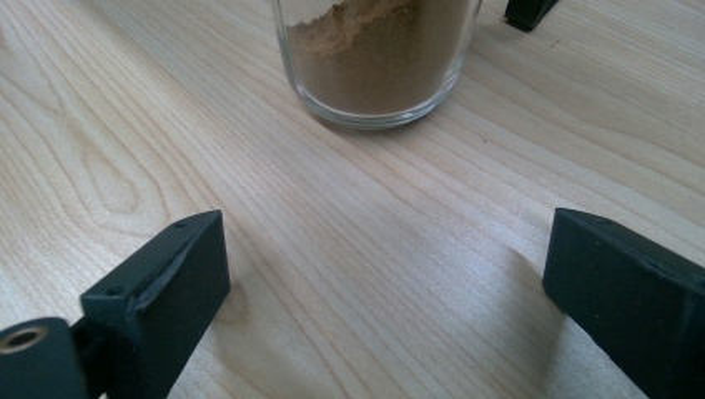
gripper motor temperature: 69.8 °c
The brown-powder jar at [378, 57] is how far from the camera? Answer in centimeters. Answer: 12.5 cm
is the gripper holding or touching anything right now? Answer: no, nothing between the jaws
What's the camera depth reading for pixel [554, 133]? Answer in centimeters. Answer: 16.0 cm
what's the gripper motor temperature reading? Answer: 69.8 °c
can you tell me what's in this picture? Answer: a clear glass container of brown powder sits on a light wood-grain surface, with two dark gripper jaws open in the foreground and a bit of something black at the top edge.
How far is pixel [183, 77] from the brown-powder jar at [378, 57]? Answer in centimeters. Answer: 10.4 cm
